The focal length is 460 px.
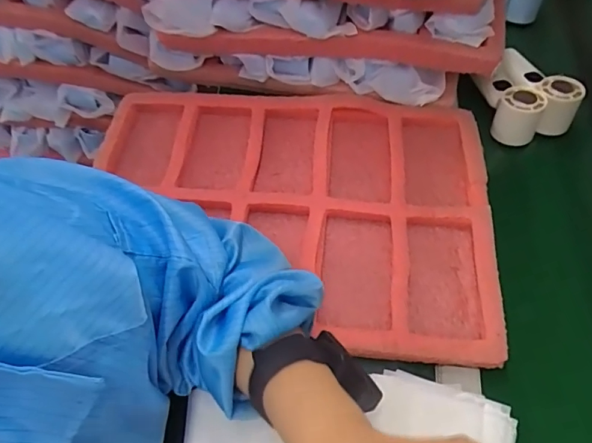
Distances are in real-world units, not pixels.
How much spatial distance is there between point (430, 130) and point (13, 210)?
19.44 inches

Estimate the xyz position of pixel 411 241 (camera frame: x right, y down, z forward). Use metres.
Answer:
(0.128, 0.023, 0.509)

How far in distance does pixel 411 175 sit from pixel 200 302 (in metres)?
0.32

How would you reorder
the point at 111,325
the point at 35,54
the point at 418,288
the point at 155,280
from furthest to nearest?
the point at 35,54 → the point at 418,288 → the point at 155,280 → the point at 111,325

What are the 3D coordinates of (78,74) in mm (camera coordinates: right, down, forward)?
(-336, -227, 703)

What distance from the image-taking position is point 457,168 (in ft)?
1.78

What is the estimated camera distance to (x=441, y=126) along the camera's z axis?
59.1cm

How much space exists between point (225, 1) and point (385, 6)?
19.0 cm

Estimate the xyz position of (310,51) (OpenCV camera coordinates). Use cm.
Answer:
(1.8, -21.4, 57.7)

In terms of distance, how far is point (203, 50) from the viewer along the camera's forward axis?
1.953ft

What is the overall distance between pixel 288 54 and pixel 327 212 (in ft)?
0.71

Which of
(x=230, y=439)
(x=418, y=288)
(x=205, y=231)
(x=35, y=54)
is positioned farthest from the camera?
(x=35, y=54)

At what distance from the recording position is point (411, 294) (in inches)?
18.62

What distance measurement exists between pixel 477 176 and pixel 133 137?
1.433 ft

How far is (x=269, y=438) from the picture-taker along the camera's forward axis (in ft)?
1.34

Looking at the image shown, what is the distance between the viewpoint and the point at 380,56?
571 mm

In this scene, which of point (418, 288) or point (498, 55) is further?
point (498, 55)

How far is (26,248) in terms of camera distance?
0.707 ft

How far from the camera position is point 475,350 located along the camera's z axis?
43.3 centimetres

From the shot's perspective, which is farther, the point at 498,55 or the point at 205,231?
the point at 498,55

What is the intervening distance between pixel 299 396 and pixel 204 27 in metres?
0.45

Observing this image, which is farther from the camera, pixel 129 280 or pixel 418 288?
pixel 418 288

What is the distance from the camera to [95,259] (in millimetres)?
239
